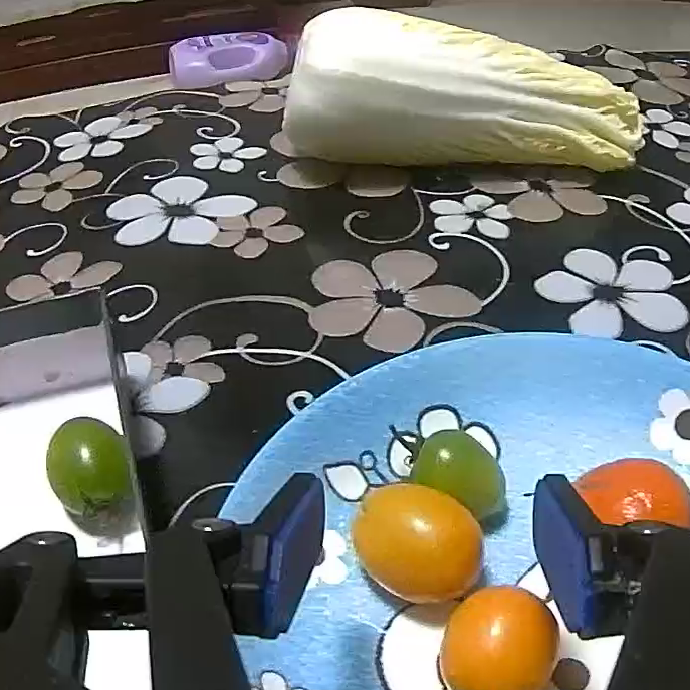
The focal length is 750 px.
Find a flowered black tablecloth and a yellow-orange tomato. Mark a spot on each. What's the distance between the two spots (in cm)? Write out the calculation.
Flowered black tablecloth: pixel (190, 250), depth ≈ 34.1 cm
Yellow-orange tomato: pixel (416, 541), depth ≈ 19.5 cm
Offset across the image ≈ 14.3 cm
Depth offset = 34.1 - 19.5 = 14.6 cm
Distance = √(offset across the image² + depth offset²) = √(14.3² + 14.6²) = 20.4 cm
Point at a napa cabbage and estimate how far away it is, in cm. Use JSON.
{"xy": [453, 89], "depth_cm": 37.4}
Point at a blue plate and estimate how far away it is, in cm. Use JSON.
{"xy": [320, 421], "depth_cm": 22.6}
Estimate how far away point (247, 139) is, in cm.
43.5
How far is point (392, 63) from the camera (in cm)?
36.3
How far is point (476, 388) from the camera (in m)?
0.253
